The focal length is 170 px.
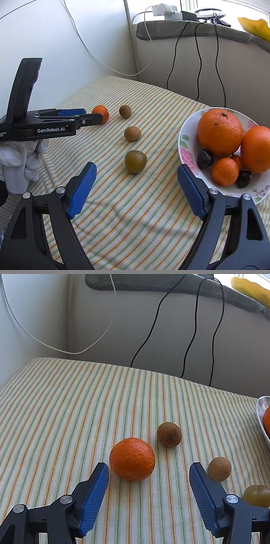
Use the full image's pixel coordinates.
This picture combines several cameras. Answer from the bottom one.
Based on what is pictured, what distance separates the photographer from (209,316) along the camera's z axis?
12.89 inches

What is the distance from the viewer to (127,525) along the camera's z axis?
11.5 centimetres

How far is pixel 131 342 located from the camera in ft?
1.289

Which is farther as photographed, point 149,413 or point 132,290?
point 132,290

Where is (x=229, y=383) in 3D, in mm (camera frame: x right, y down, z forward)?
(281, -81, 458)

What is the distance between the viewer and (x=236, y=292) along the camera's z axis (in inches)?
11.17

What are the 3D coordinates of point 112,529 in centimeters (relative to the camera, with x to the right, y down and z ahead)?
(-2.0, 9.5, 11.1)

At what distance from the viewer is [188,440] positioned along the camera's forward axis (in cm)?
18.8

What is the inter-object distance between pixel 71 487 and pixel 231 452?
18.3 centimetres

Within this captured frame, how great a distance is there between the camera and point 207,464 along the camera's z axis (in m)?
0.168

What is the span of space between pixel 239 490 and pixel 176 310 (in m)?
0.361

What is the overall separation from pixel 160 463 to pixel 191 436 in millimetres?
56

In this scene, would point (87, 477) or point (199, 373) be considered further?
point (199, 373)

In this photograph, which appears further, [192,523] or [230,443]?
[230,443]

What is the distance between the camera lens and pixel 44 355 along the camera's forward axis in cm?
32.0

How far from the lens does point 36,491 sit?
121 millimetres

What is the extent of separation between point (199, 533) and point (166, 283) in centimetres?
42.6
